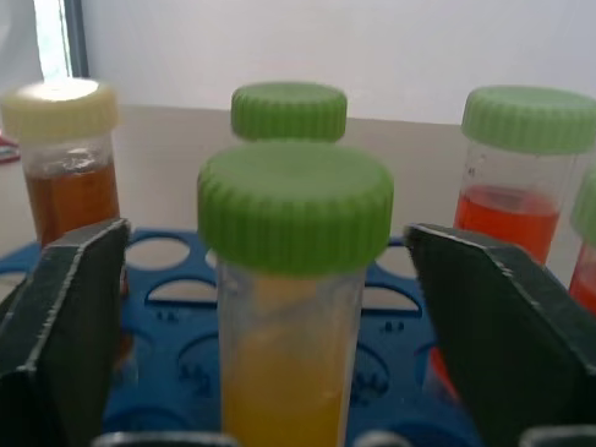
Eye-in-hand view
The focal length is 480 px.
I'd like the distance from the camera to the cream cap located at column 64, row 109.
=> From the viewpoint of this photo, the cream cap located at column 64, row 109 is 14.0 centimeters away.
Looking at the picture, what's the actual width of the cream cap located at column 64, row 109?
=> The span of the cream cap located at column 64, row 109 from edge to edge is 3.4 centimeters.
